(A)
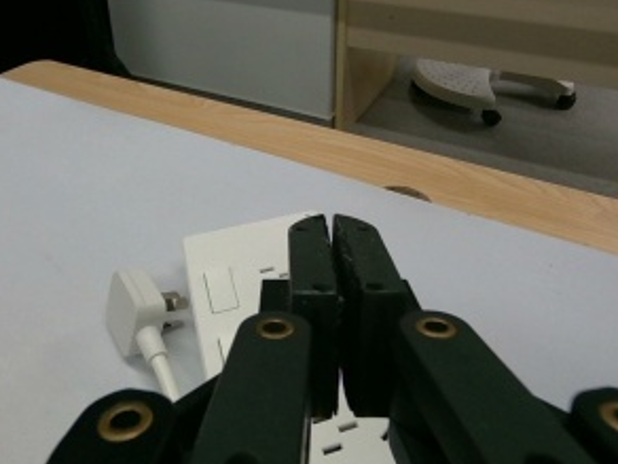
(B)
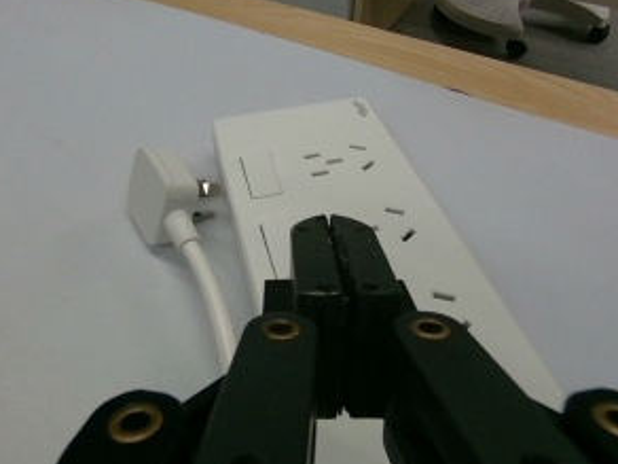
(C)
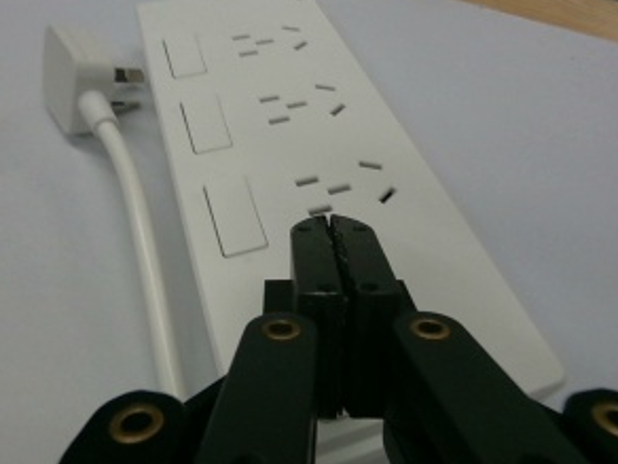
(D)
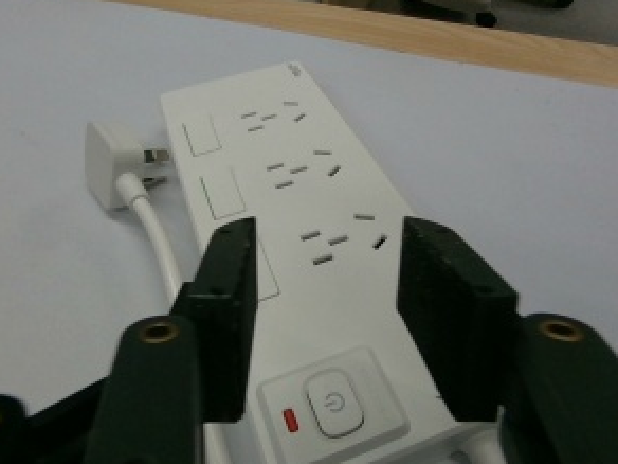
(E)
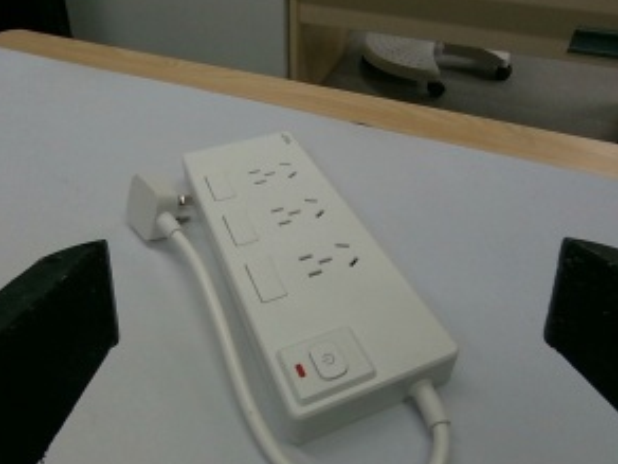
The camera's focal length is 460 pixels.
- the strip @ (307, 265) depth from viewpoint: 252 millimeters
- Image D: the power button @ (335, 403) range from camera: 135 millimeters
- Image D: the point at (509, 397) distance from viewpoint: 71 millimeters
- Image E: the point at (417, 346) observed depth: 217 millimeters
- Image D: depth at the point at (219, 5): 426 millimeters
